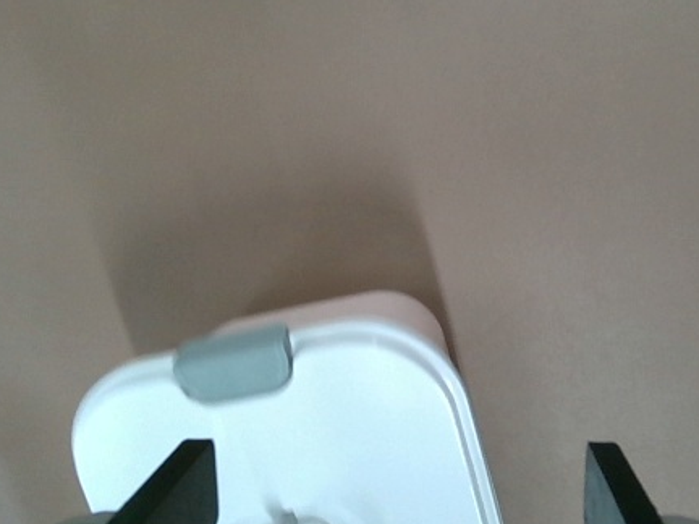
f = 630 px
| distance, fingertips to the lid near (x=358, y=505) | 21.6 centimeters |
